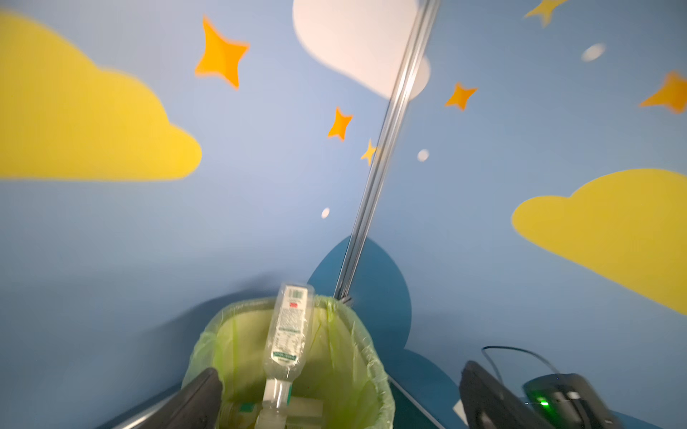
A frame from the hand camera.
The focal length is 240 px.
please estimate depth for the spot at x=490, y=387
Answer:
7.7 cm
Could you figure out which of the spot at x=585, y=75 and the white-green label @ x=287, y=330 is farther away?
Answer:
the spot at x=585, y=75
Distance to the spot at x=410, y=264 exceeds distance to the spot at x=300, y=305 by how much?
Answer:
27.9 cm
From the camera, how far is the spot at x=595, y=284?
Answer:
44.1 cm
